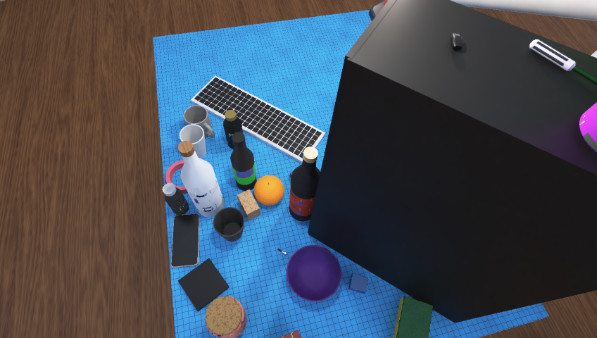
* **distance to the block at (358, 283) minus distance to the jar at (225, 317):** 13.2 cm.
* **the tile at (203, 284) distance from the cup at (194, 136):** 42.5 cm.
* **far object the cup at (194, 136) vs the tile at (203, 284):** The cup.
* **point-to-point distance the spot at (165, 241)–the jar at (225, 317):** 121.9 cm.
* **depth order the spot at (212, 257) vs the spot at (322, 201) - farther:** The spot at (212, 257).
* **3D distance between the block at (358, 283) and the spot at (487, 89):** 61.8 cm.
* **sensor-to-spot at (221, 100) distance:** 114.4 cm.
